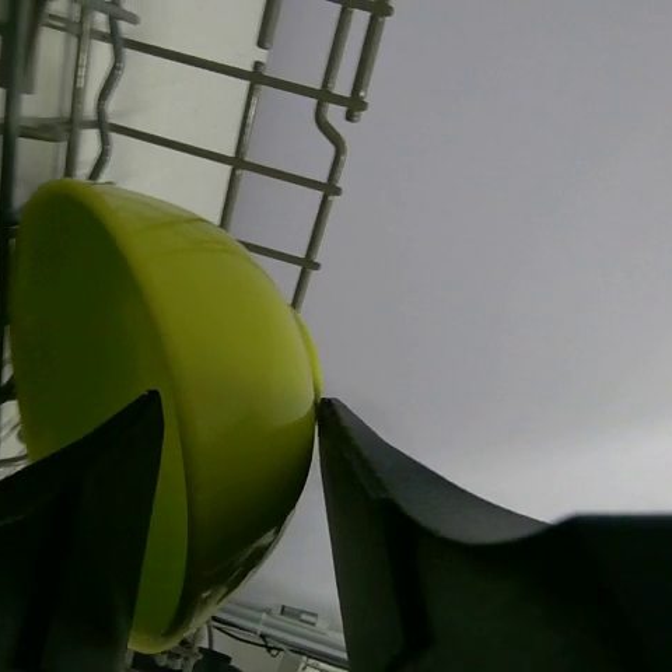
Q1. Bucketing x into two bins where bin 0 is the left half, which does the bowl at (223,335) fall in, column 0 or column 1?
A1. Column 0.

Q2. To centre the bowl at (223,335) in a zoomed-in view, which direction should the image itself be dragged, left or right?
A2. Right.

